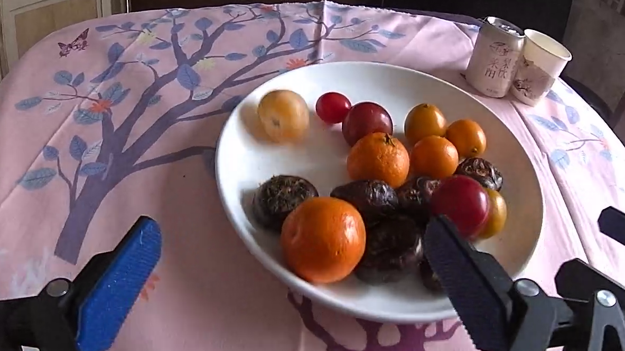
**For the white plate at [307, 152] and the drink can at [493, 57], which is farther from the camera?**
drink can

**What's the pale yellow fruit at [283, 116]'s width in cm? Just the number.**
4.0

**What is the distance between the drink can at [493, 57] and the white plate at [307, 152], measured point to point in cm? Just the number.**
25.8

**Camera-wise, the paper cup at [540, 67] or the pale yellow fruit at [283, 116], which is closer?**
pale yellow fruit

